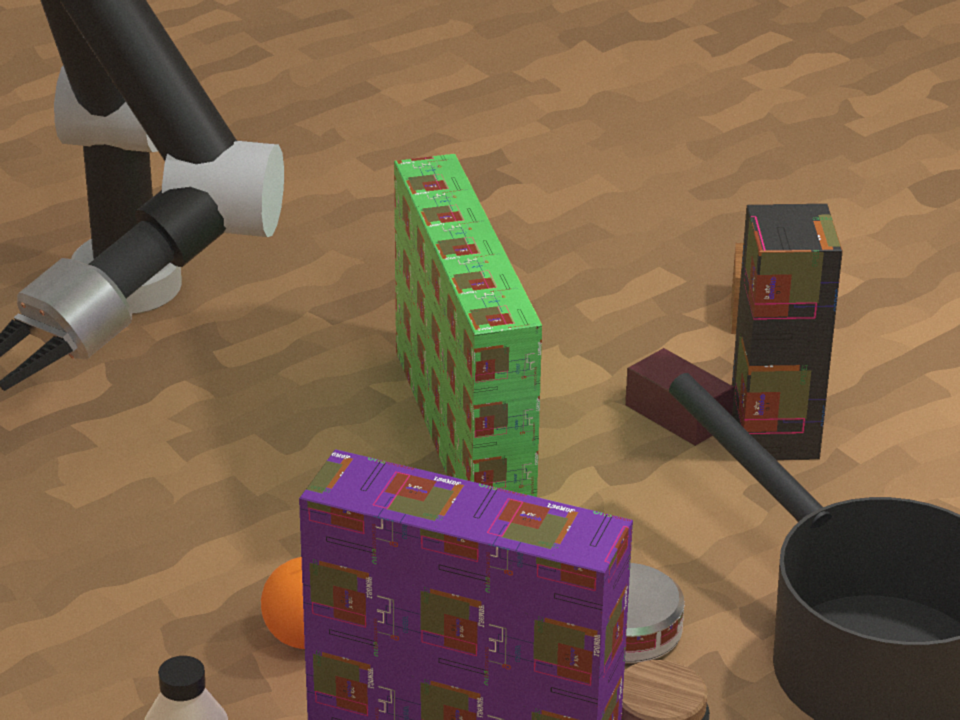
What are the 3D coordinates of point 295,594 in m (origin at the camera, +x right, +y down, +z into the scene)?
(-0.135, 0.172, 1.799)

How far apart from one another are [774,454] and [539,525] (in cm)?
55.0

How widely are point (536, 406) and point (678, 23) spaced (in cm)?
93.7

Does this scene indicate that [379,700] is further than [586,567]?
Yes

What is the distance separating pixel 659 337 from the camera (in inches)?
86.38

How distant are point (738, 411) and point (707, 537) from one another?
0.462ft

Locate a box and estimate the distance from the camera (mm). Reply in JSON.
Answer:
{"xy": [786, 326], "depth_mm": 1966}

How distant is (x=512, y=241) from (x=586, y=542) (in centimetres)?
84.6

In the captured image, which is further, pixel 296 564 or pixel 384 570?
pixel 296 564

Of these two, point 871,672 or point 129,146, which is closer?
point 871,672

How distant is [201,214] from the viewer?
194.2cm

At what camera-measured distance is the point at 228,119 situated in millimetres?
2524

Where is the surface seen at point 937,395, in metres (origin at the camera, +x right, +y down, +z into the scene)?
(0.396, 0.031, 2.123)

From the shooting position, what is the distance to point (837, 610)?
187.5 cm

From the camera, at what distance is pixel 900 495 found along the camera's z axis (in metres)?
2.00

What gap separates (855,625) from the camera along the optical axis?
1.86m

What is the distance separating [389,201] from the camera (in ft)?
7.84

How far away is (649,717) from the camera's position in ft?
5.32
